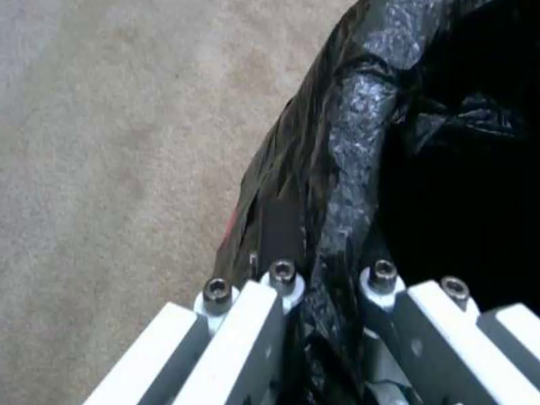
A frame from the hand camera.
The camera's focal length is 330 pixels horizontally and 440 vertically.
Along the camera's viewing axis, the spot at 11,397 is 307 millimeters out.
When the spot at 124,335 and the spot at 184,246 are compared by camera distance, the farther is the spot at 184,246.
The depth of the spot at 7,146 is 410 millimeters.
Of the two, the spot at 524,77 and the spot at 291,345, the one nearest the camera is the spot at 291,345.
